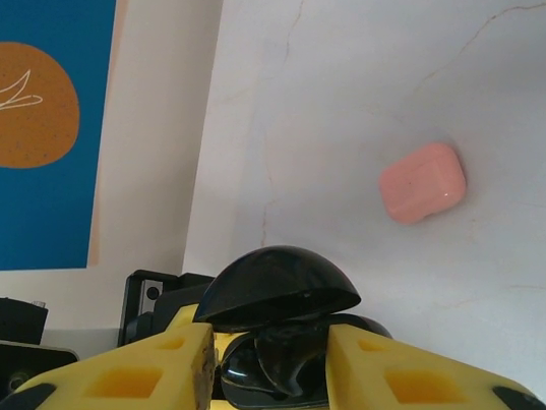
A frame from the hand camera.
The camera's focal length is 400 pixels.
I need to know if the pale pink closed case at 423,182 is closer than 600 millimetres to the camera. Yes.
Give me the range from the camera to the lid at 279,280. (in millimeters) 96
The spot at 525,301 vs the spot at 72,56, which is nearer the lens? spot at 525,301
